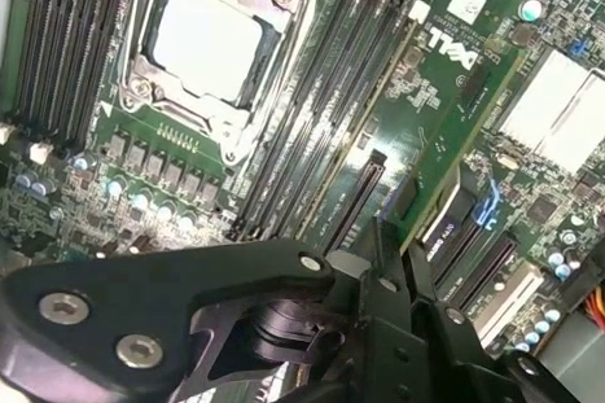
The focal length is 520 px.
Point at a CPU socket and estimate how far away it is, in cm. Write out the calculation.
Location: (219, 36)
Edges: (143, 9), (285, 76)
Size in the image = √((285 − 143)² + (76 − 9)²) = 157 px
Real size ≈ 6.9 cm
Distance from the camera = focal length × real size ÷ size in the image = 520 × 6.9 ÷ 157 = 22.9 cm
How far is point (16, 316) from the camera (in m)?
0.067
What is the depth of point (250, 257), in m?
0.108
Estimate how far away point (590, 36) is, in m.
0.224
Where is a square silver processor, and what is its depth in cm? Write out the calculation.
Location: (568, 108)
Edges: (526, 88), (603, 139)
Size in the image = √((603 − 526)² + (139 − 88)²) = 92 px
Real size ≈ 4.3 cm
Distance from the camera = focal length × real size ÷ size in the image = 520 × 4.3 ÷ 92 = 24.3 cm
